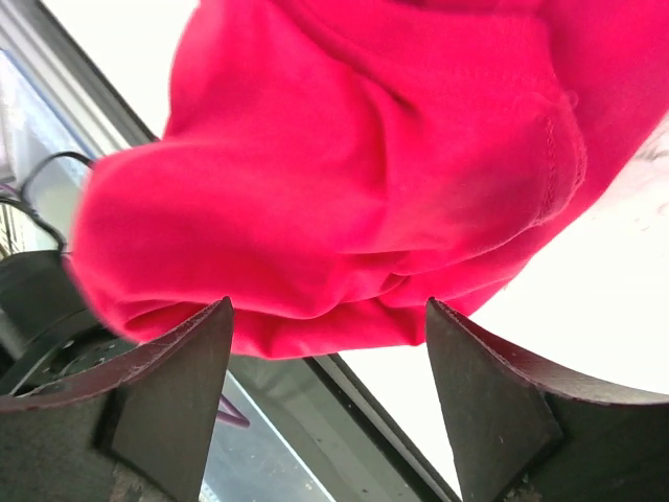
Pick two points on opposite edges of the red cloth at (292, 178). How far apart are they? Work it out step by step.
Actual size ≈ 18.8 cm
Endpoints: (92, 178), (612, 178)
Size in pixels = 612 - 92 = 520 px
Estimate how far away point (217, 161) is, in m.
0.146
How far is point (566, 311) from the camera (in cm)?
18.1
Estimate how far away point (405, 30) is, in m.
0.134
